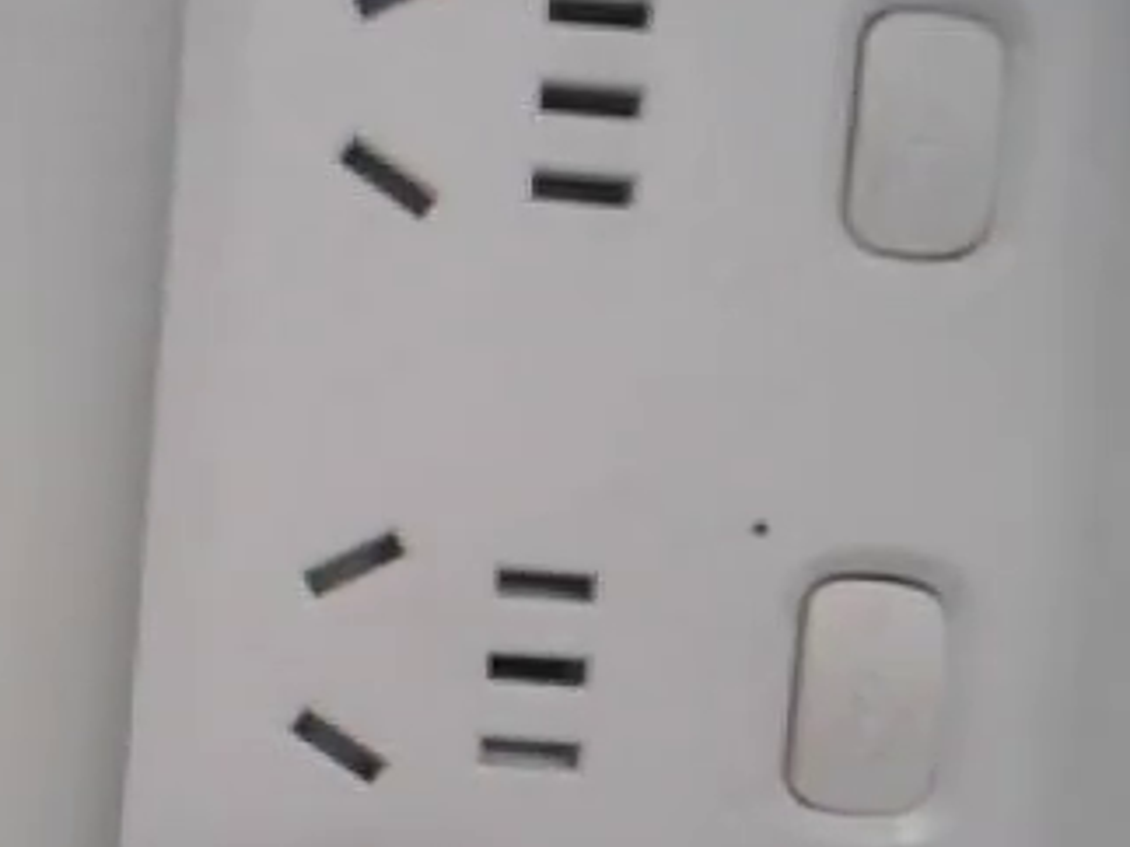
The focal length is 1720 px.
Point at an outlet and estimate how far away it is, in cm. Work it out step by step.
Position in the image: (641, 194)
Opposite edges: (150, 486), (1067, 563)
Size in pixels = sqrt((1067 - 150)**2 + (563 - 486)**2) = 920 px
Real size ~ 7.1 cm
Depth = focal length * real size / size in pixels = 1720 * 7.1 / 920 = 13.3 cm
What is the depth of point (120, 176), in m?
0.150
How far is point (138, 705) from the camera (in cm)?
13.2
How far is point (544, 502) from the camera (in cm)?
13.1
